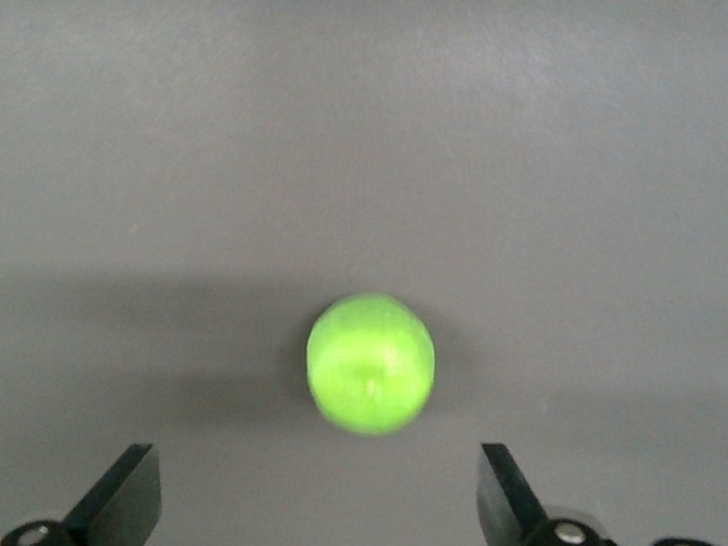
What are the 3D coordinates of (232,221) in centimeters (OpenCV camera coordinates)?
(-8.1, -3.2, 33.1)

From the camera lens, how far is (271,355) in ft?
1.137

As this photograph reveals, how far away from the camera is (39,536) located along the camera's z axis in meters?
0.104

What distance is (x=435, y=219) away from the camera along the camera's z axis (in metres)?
0.331

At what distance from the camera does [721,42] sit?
1.028 feet

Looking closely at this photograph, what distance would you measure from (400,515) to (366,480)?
3.5 cm

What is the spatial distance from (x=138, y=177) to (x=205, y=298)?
0.278 feet

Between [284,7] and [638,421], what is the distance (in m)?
0.337

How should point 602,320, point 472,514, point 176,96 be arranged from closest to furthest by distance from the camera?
point 176,96, point 602,320, point 472,514

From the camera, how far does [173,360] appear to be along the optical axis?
34.7 cm

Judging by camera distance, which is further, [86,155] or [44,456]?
[44,456]

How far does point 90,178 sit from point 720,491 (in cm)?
45.3

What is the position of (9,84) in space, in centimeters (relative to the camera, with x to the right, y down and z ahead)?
(-21.4, -11.3, 31.6)

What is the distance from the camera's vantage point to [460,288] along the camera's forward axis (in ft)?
1.113

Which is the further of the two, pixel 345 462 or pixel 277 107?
pixel 345 462

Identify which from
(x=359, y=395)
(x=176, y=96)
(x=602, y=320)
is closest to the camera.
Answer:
(x=359, y=395)

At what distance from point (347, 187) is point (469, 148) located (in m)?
0.076

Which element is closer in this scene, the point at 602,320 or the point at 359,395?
the point at 359,395

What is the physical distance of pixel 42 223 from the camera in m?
0.331

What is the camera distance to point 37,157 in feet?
1.062

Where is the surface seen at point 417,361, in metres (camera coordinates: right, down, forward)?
(0.028, 0.047, 0.288)

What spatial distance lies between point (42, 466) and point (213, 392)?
0.134m

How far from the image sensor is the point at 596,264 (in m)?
0.337
